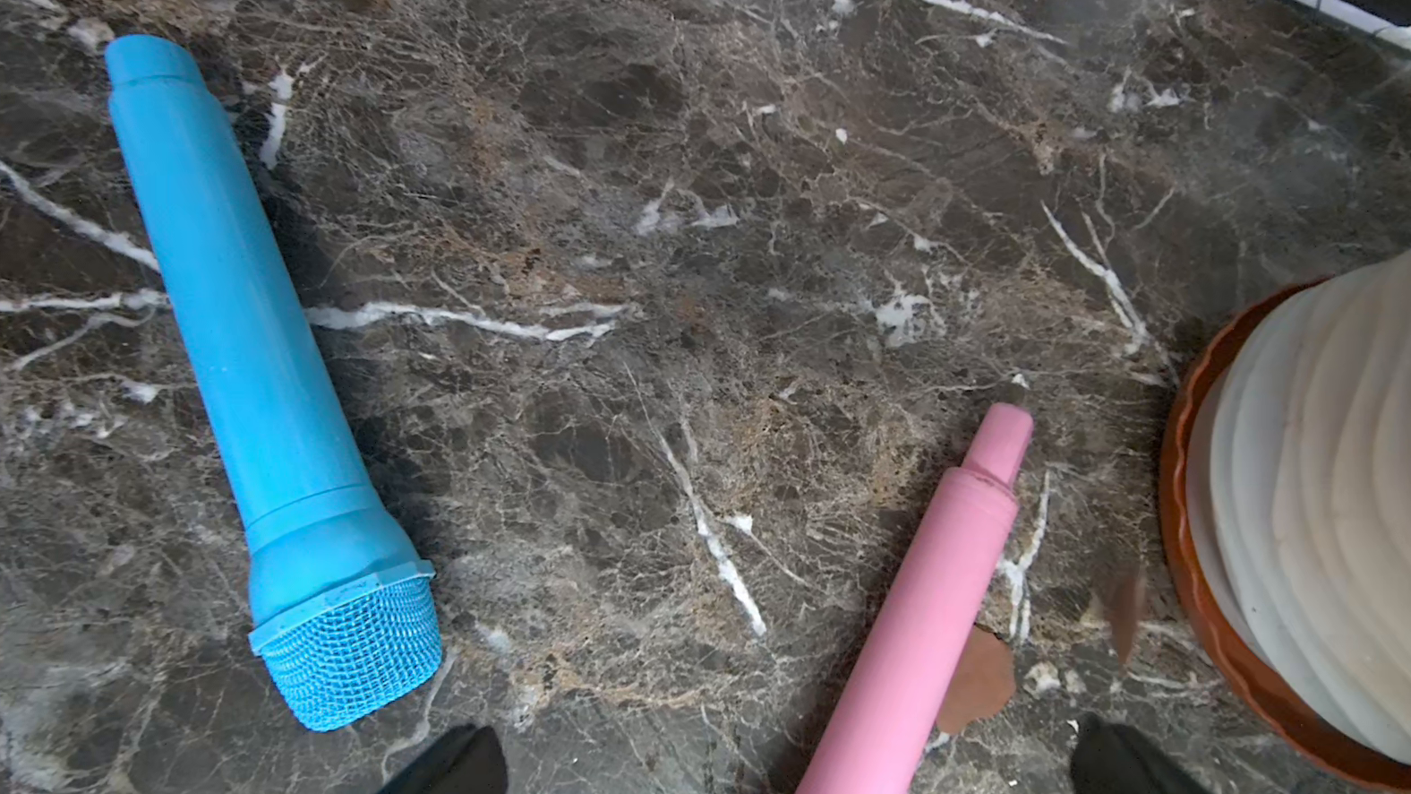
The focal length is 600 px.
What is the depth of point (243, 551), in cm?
21.5
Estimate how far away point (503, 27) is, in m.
0.26
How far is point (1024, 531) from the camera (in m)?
0.27
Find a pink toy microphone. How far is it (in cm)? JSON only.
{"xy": [883, 697], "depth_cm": 21.5}
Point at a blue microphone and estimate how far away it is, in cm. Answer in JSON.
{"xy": [252, 390], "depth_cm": 19.2}
